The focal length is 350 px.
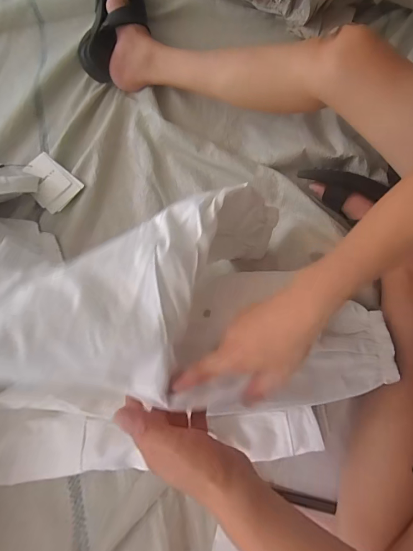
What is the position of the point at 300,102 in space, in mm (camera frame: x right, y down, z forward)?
(157, -292, 511)

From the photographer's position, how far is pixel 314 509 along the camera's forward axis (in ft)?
1.794

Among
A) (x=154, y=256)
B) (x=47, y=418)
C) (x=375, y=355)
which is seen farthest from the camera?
(x=47, y=418)

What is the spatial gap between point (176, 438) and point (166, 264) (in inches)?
6.63

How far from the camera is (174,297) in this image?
444 millimetres

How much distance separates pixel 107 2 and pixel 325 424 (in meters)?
0.862

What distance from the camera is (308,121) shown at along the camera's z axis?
1.893ft

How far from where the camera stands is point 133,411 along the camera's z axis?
416 millimetres

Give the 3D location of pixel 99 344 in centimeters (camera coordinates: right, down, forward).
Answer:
(-10.5, 5.7, 43.4)

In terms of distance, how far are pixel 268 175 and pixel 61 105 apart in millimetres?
472

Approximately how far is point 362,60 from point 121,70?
19.87 inches

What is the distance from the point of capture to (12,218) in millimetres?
666

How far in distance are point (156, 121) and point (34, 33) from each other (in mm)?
416

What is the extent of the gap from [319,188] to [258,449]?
38.2 cm

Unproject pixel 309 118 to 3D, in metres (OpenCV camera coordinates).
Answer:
(0.191, -0.295, 0.575)

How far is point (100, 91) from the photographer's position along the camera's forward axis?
0.704m

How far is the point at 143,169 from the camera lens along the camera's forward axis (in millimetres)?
665

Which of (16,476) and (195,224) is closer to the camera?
(195,224)

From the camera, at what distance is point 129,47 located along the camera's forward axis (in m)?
0.650

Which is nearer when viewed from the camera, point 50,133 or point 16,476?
point 16,476

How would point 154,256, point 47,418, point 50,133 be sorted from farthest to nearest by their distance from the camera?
1. point 50,133
2. point 47,418
3. point 154,256

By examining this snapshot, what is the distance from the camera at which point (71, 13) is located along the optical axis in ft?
2.392

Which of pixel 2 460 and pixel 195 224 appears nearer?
pixel 195 224
